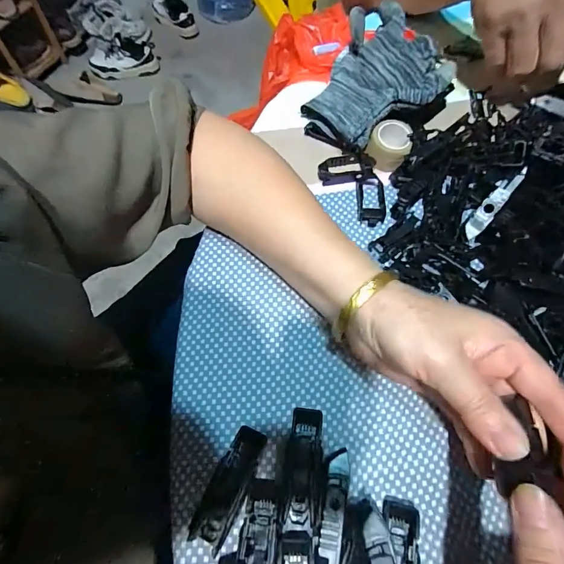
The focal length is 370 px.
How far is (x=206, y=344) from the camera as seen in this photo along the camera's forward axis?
10.49 inches

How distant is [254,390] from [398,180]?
0.212 meters

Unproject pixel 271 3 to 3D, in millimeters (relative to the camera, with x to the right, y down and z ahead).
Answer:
(-26, -682, 894)

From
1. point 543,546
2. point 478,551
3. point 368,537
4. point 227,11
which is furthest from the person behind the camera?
point 227,11

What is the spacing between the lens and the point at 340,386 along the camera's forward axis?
0.824ft

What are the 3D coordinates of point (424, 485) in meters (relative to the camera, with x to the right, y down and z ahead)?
(0.088, 0.126, 0.226)

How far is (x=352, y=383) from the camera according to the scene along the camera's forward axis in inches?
9.92

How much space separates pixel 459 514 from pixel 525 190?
0.760 feet

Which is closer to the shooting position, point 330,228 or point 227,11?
point 330,228

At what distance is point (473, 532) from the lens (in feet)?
0.711

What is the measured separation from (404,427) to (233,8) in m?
2.293

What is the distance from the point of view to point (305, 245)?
231 millimetres

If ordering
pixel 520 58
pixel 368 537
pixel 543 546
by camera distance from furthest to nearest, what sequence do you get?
pixel 520 58, pixel 368 537, pixel 543 546

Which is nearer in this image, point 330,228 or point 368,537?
point 368,537

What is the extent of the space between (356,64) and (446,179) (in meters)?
0.146

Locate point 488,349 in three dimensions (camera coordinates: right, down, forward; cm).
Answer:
(10.5, 3.5, 18.7)

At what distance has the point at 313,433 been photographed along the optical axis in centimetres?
23.4

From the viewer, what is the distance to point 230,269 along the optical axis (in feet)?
0.963

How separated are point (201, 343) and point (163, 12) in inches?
88.69

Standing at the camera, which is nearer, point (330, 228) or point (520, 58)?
point (330, 228)

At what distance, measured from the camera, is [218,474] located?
228 mm

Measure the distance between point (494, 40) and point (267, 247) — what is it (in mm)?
287

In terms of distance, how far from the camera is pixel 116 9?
177.4 cm
